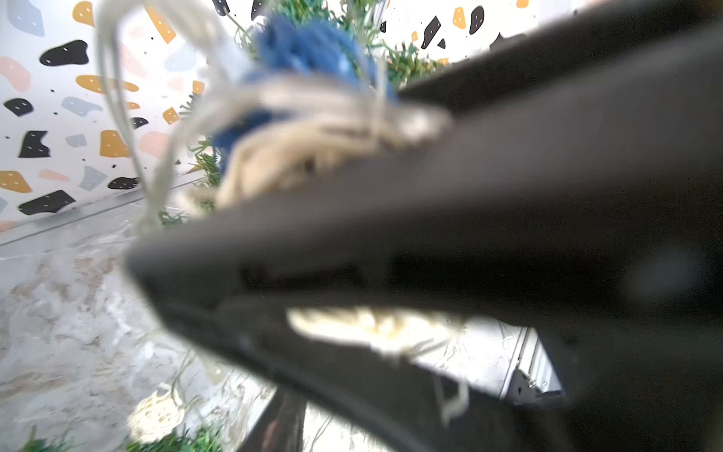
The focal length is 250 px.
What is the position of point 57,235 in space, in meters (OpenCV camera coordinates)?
(-0.453, 0.000, 0.383)

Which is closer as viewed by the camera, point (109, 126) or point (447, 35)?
point (109, 126)

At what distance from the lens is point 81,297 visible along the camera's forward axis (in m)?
0.35

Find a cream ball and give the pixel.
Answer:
[371,325]

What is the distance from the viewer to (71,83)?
12.81 inches

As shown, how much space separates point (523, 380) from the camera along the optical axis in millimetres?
519

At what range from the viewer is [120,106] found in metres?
0.38

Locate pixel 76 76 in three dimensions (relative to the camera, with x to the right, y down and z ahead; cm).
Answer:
(-36.0, -19.1, 32.4)

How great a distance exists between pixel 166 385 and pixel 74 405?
0.291 ft

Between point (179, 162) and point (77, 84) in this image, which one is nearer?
point (77, 84)

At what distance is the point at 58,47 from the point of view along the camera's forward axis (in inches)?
11.76

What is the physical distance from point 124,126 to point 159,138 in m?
0.05

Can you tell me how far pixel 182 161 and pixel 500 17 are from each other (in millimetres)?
664

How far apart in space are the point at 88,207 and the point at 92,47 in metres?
0.24

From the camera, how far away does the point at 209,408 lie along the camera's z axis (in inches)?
13.24

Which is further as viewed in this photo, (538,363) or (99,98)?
(538,363)

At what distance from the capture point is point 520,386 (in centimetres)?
51.0

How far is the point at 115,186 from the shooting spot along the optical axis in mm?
448
